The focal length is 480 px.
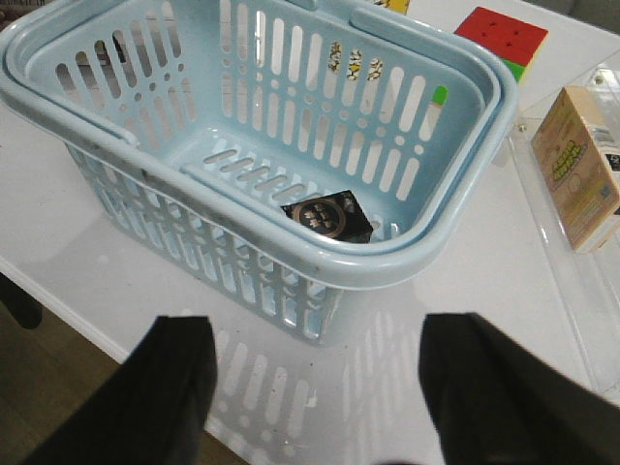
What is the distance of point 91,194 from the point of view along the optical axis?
47.5cm

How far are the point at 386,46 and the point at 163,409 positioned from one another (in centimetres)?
34.5

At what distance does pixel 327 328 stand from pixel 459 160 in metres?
0.15

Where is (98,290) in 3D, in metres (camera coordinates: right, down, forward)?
(-0.181, 0.060, 0.415)

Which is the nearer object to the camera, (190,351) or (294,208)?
(190,351)

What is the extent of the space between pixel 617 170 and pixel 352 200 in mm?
235

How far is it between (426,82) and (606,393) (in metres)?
0.29

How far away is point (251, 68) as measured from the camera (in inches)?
17.95

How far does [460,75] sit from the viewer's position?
353 millimetres

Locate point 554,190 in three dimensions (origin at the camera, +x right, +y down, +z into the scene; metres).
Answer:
(0.260, -0.032, 0.505)

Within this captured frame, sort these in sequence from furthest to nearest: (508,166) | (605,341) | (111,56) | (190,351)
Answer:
(508,166)
(605,341)
(111,56)
(190,351)

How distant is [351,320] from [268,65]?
246 millimetres

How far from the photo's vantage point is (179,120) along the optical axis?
0.49m

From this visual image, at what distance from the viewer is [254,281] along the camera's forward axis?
34.9cm

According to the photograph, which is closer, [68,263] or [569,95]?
[68,263]

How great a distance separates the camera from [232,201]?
0.25 m

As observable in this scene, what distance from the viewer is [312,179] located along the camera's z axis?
496 millimetres

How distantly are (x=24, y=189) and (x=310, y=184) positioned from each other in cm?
28.2

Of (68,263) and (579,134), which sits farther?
(579,134)

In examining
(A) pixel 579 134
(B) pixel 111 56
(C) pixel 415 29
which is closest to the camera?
(C) pixel 415 29

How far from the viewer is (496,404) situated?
8.2 centimetres

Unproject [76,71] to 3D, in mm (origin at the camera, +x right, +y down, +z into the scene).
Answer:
(-172, -112, 358)

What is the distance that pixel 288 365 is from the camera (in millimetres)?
388
